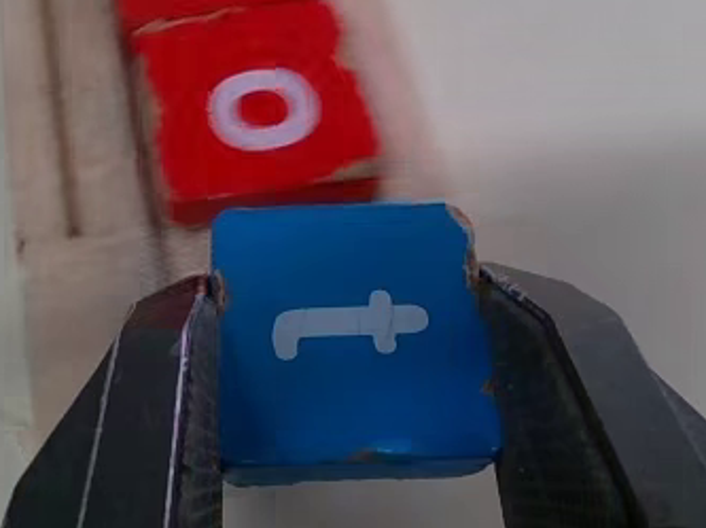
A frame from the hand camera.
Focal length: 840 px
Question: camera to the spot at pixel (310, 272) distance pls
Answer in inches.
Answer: 3.8

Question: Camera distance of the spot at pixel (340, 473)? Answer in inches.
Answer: 3.5

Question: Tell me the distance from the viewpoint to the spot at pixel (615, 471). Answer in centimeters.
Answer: 6.3

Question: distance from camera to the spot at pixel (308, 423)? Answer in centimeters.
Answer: 8.8

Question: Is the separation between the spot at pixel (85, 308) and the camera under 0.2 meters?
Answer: Yes

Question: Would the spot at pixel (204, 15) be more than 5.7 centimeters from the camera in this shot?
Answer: Yes

